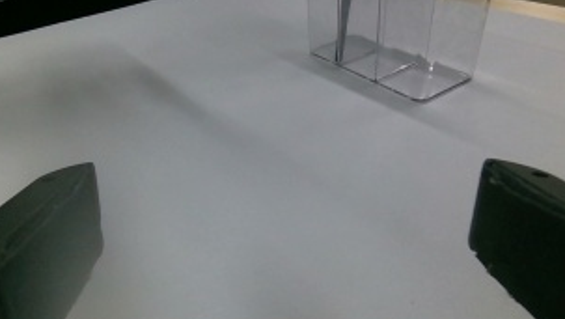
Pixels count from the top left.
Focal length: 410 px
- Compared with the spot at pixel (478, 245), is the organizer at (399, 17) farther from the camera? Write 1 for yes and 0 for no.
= 1
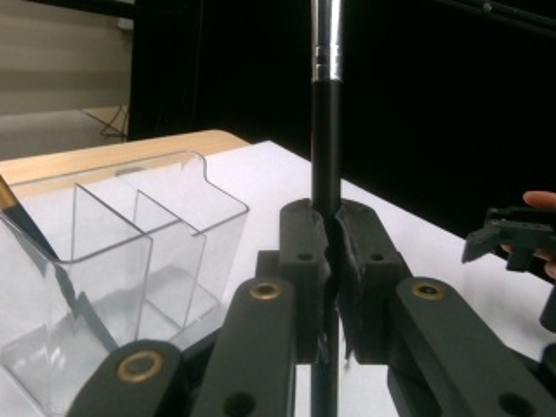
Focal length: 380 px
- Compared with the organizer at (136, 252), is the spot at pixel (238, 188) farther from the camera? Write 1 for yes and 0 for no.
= 1
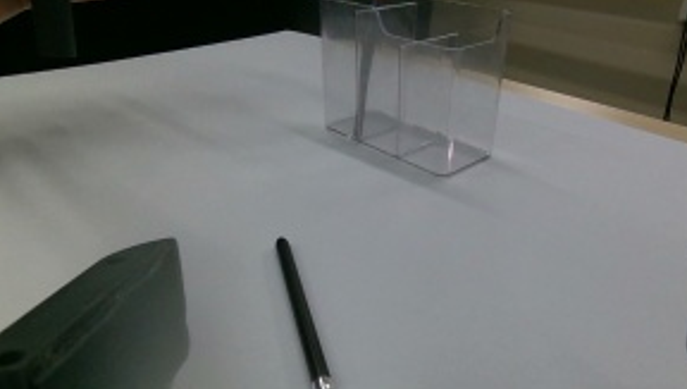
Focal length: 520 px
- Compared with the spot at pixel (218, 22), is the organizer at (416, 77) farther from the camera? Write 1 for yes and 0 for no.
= 0
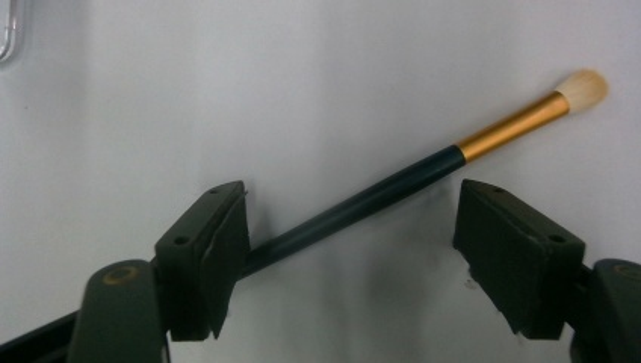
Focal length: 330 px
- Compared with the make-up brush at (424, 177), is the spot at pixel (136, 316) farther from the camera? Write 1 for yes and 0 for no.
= 0
